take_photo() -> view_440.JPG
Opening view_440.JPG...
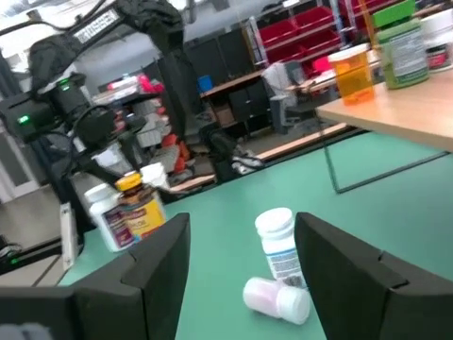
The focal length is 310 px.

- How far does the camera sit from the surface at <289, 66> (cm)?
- 335.4cm
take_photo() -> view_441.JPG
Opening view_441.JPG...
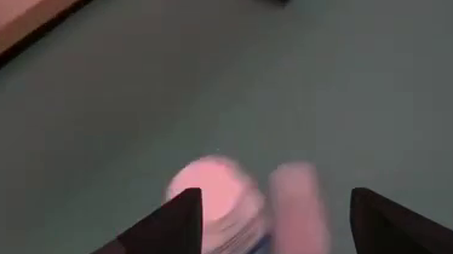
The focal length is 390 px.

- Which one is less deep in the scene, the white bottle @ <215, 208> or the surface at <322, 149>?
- The white bottle @ <215, 208>
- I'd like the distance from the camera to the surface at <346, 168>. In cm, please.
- 29.7cm
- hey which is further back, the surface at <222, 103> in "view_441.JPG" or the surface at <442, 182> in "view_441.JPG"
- The surface at <222, 103> in "view_441.JPG"
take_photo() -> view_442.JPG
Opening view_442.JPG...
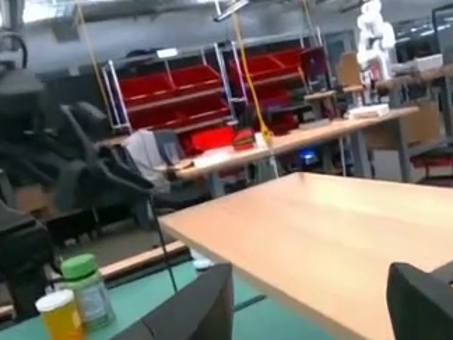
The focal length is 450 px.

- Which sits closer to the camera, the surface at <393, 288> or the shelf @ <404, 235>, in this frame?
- The surface at <393, 288>
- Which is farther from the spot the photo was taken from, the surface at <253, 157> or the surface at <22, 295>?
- The surface at <253, 157>
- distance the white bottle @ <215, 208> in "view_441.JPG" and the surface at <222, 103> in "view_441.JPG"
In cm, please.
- 16.6cm
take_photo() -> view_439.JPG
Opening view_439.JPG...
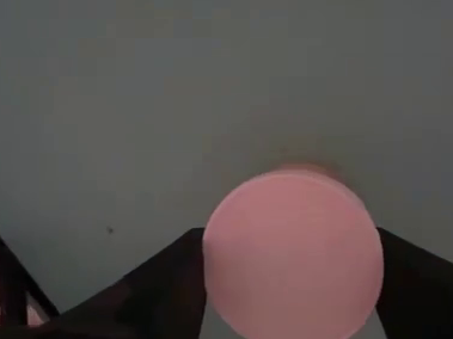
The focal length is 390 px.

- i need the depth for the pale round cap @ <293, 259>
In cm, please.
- 9.4cm
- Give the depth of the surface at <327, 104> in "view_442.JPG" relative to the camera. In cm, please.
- 369.9cm
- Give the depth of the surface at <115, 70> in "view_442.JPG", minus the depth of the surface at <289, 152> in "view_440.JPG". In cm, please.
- 340.0cm
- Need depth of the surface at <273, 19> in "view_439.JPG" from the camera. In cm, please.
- 15.6cm
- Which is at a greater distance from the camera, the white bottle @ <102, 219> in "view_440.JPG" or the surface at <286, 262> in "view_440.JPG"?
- The white bottle @ <102, 219> in "view_440.JPG"
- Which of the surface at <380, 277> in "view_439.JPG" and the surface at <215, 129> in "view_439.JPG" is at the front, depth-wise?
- The surface at <380, 277> in "view_439.JPG"
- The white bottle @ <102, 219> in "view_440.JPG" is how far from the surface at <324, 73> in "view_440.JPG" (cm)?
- 251.6cm
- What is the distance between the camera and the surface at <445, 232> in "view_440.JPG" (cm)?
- 34.4cm
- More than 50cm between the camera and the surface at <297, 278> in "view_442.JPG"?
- No
